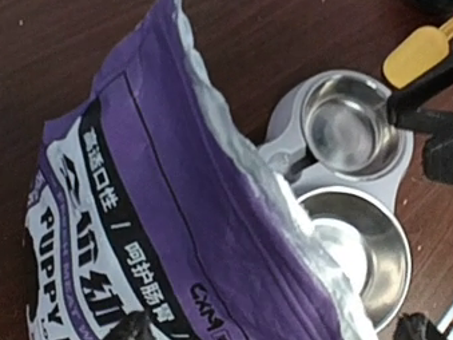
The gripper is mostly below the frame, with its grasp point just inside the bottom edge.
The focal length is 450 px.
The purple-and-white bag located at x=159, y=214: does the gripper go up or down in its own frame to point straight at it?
down

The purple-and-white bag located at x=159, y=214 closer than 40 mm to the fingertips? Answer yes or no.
no

